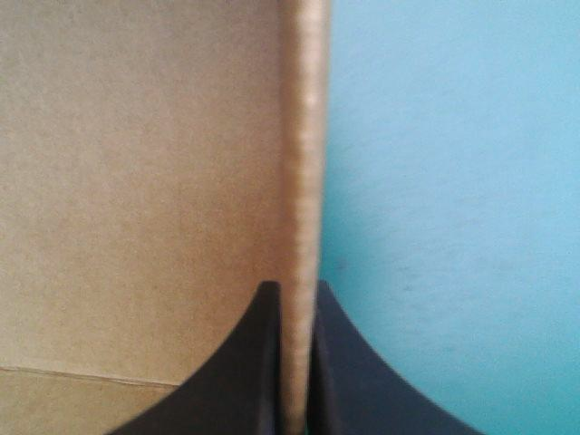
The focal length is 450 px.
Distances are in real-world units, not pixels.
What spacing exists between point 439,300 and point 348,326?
0.681 ft

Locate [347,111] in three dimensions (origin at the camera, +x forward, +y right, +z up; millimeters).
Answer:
(280, 37, 53)

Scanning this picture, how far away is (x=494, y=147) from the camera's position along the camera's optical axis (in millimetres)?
273

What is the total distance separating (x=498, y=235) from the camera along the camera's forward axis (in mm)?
276

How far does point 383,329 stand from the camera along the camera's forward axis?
0.929 ft

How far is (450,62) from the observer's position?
0.272 meters

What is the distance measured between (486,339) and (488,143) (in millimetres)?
120

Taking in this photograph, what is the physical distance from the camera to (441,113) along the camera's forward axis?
27.5 cm

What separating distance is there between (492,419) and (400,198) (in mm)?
147

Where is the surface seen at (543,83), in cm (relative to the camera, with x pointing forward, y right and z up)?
(26.8, 15.1, 6.7)

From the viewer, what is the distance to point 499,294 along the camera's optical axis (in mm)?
277

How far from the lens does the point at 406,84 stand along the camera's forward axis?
0.905 ft

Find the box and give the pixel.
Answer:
(136,182)

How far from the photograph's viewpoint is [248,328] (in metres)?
0.092

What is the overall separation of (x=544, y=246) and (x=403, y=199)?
8.8cm
